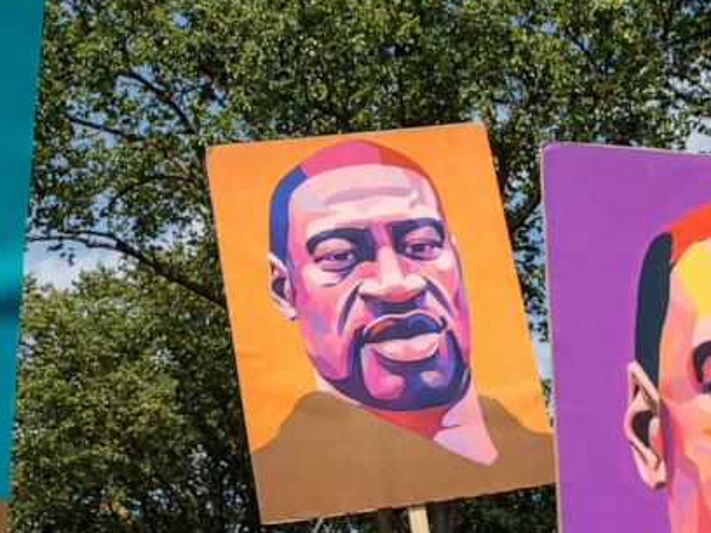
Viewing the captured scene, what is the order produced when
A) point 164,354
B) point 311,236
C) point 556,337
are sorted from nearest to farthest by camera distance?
point 556,337
point 311,236
point 164,354

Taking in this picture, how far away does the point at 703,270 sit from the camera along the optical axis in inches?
207

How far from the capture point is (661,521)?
4.87m

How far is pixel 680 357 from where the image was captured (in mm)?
5102

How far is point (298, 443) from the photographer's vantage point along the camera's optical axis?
17.5 ft

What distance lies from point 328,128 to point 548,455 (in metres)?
11.9

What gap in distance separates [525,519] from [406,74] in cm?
1507

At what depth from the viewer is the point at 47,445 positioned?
2636cm

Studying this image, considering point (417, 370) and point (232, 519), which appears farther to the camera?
point (232, 519)

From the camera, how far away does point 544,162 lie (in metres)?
5.05

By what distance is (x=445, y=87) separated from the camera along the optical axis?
16.6 m

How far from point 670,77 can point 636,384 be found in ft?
43.5

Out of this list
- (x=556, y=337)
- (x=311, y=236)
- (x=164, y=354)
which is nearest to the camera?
(x=556, y=337)

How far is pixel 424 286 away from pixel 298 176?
2.30ft

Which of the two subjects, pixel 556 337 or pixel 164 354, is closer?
pixel 556 337

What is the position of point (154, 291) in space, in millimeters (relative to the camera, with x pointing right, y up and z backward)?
(-3894, -489, -27335)

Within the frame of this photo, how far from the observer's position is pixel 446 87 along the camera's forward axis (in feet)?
54.5

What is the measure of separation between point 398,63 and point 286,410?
1150 centimetres

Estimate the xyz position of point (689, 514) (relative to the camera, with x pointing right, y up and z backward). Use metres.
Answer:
(1.15, -0.86, -4.92)

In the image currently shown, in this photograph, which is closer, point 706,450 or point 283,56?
point 706,450

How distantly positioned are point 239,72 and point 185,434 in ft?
40.9

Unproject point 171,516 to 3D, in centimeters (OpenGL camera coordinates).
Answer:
(-422, -574, -3235)

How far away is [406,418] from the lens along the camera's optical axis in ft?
18.0
